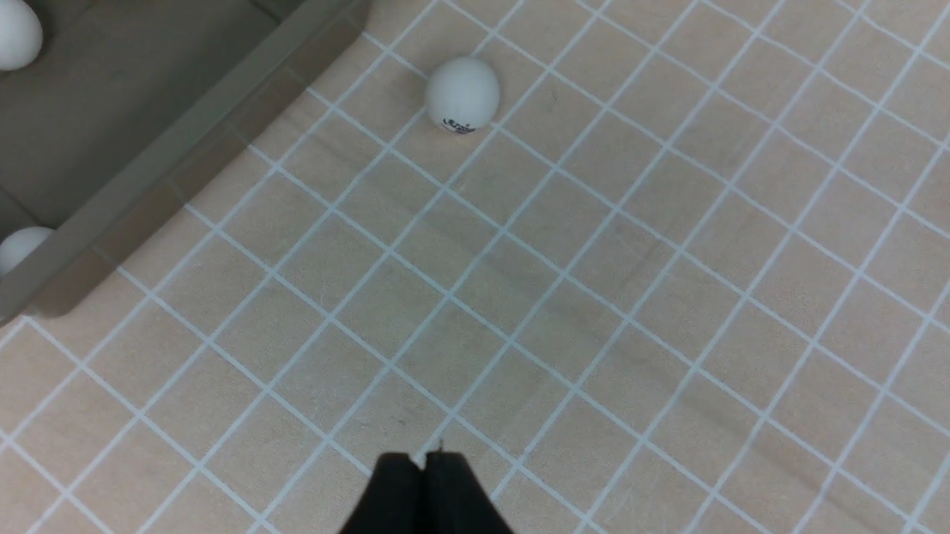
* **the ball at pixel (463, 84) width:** 3.7 centimeters
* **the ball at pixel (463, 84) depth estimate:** 38.6 centimeters
